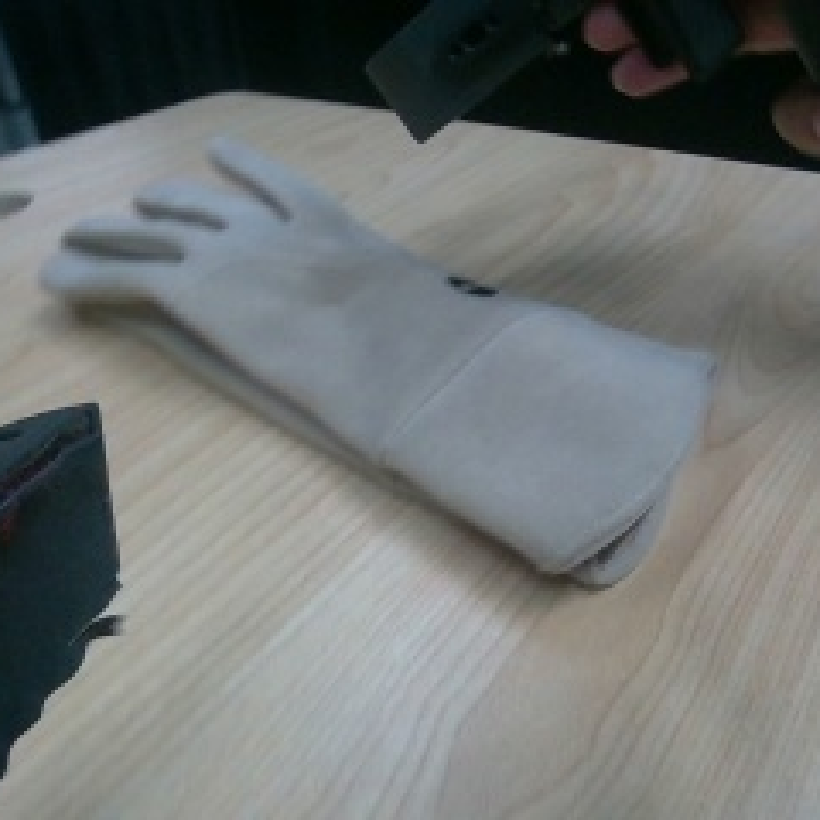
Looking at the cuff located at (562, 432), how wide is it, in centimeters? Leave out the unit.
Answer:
6.2
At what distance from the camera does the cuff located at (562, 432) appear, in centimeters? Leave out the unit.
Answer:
18.1
